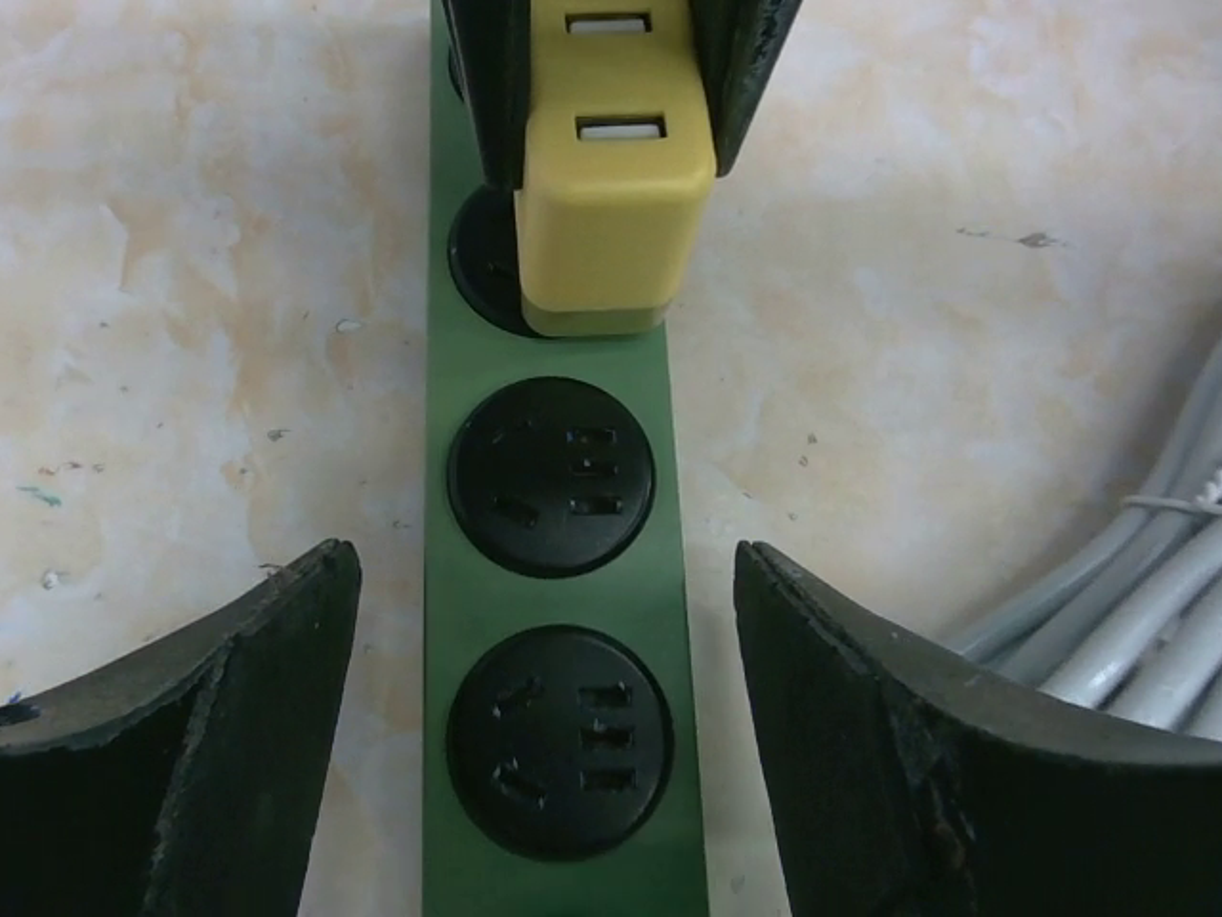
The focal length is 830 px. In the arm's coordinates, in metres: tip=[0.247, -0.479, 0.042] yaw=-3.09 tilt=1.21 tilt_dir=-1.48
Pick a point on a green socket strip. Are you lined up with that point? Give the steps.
Green socket strip: pixel (562, 763)
Going straight down, the gripper lands at: (544, 565)
Error right in the picture ≈ 0.004 m
Error up in the picture ≈ -0.033 m
Picture right, in the arm's axes = (cos(yaw), sin(yaw)) = (cos(-3.09), sin(-3.09)) = (-0.999, -0.052)
Picture up, in the arm's axes = (-sin(yaw), cos(yaw)) = (0.052, -0.999)
Move = error right × picture right + error up × picture up = 0.004 × (-0.999, -0.052) + (-0.033) × (0.052, -0.999) = (-0.006, 0.033) m
Goal = tip + move = (0.247, -0.479) + (-0.006, 0.033) = (0.241, -0.446) m
Distance to move = √((-0.006)² + 0.033²) = 0.034 m
Lined up (within 0.02 m)? 0.034 ≥ 0.02, so no
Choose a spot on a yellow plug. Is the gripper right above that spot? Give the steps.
Yellow plug: pixel (611, 195)
Going straight down, the gripper lands at: (544, 565)
Error right in the picture ≈ 0.015 m
Error up in the picture ≈ 0.039 m
Picture right, in the arm's axes = (cos(yaw), sin(yaw)) = (cos(-3.09), sin(-3.09)) = (-0.999, -0.052)
Picture up, in the arm's axes = (-sin(yaw), cos(yaw)) = (0.052, -0.999)
Move = error right × picture right + error up × picture up = 0.015 × (-0.999, -0.052) + 0.039 × (0.052, -0.999) = (-0.013, -0.040) m
Goal = tip + move = (0.247, -0.479) + (-0.013, -0.040) = (0.234, -0.519) m
Distance to move = √((-0.013)² + (-0.040)²) = 0.042 m
Lined up (within 0.02 m)? 0.042 ≥ 0.02, so no
